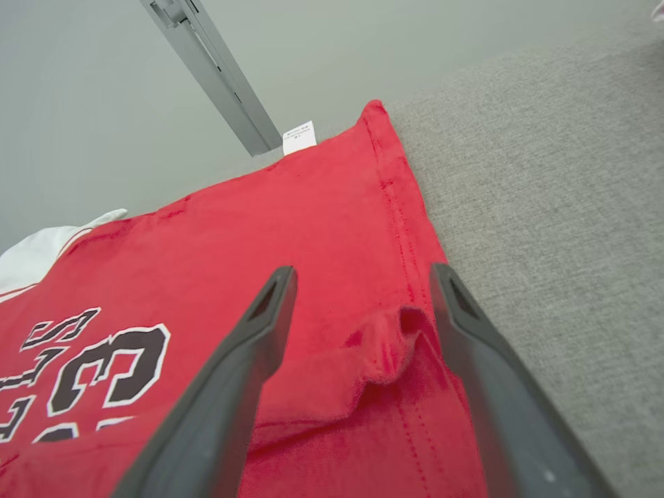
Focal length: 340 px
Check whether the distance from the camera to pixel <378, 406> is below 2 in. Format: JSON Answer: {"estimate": false}
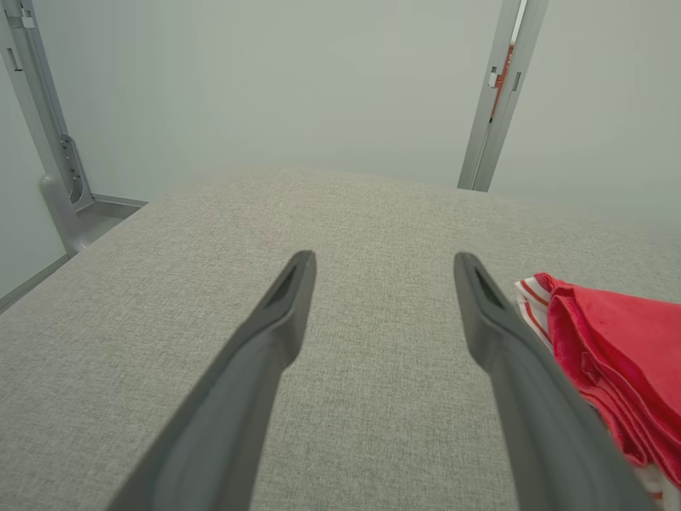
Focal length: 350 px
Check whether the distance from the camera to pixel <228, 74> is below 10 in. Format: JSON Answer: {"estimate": false}
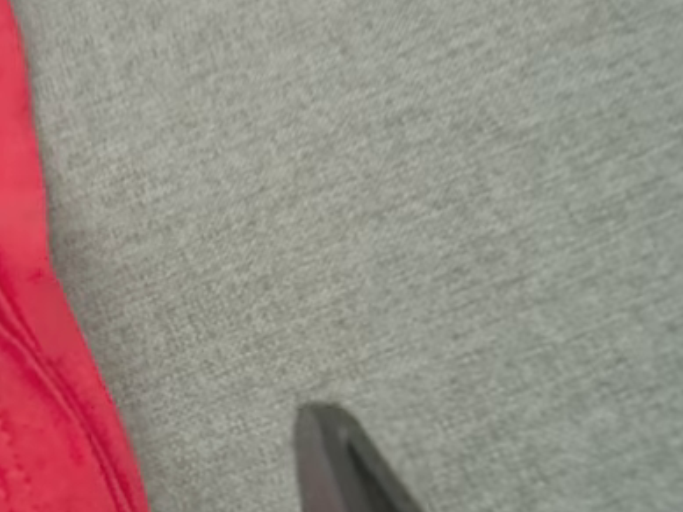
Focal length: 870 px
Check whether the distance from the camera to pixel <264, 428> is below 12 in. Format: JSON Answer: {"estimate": true}
